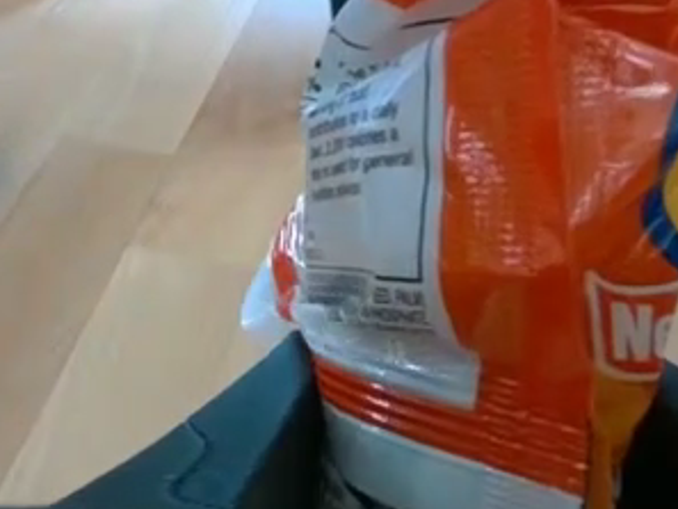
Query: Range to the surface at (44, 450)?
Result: 8.4 in
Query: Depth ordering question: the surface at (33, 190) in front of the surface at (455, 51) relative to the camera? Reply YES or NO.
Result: NO
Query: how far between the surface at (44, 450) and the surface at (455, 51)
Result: 7.2 in
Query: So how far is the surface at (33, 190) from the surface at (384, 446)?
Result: 9.2 in
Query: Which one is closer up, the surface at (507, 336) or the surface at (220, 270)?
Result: the surface at (507, 336)
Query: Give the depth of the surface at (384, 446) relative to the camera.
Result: 3.2 in
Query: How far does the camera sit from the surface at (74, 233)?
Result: 10.5 in
